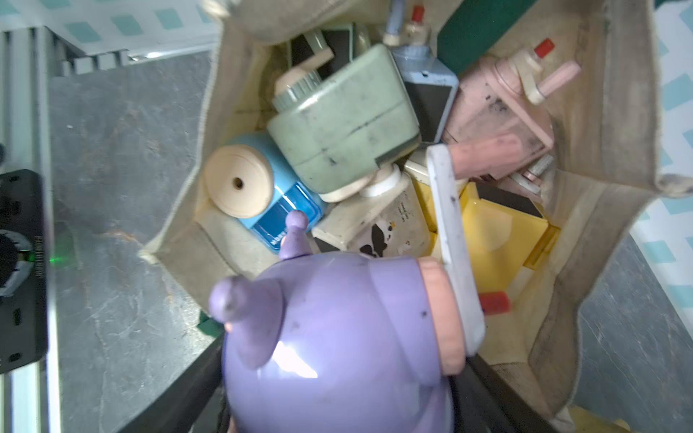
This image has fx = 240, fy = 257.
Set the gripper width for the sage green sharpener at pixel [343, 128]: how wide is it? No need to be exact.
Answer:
About 3 inches across.
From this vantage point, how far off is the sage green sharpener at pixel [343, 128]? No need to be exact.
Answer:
I'd say 5 inches.
